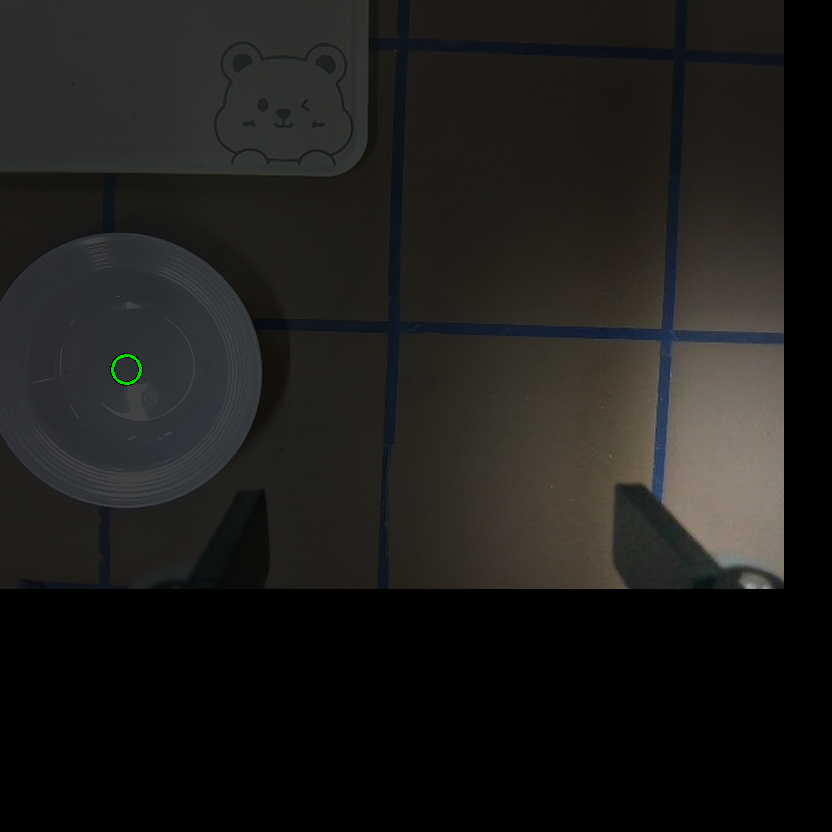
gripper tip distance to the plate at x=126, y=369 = 40.5 cm
